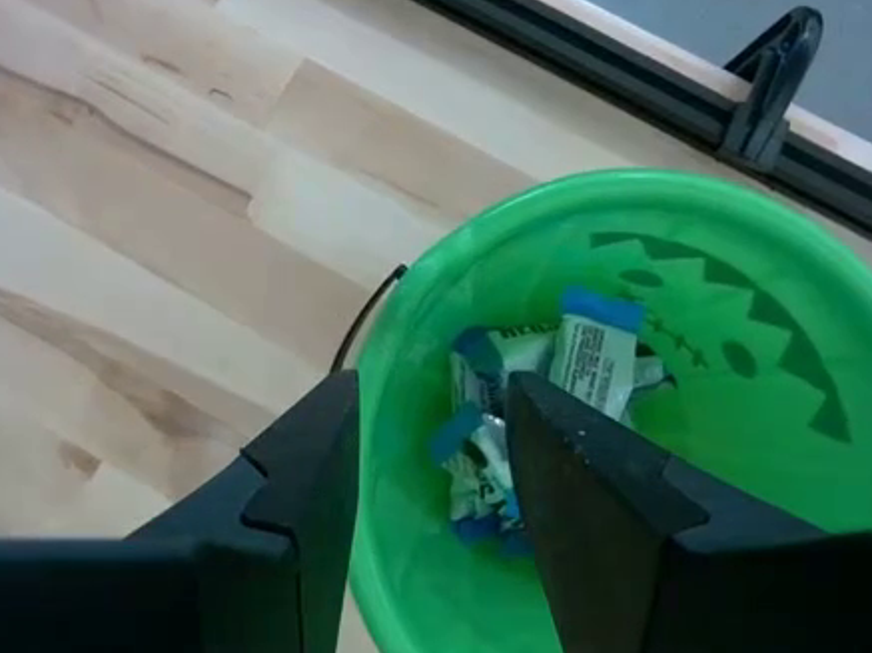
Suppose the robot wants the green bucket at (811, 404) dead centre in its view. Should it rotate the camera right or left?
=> right
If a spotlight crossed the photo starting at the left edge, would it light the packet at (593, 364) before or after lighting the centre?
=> after
